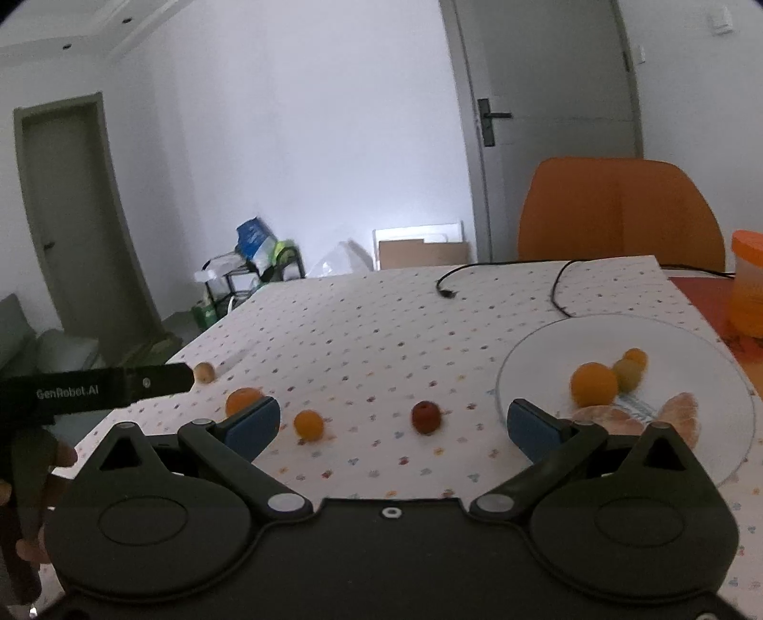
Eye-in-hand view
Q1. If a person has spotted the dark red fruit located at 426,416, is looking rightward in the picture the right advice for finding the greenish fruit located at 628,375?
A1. yes

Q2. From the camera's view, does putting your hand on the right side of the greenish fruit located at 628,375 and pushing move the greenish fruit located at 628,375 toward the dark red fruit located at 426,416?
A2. yes

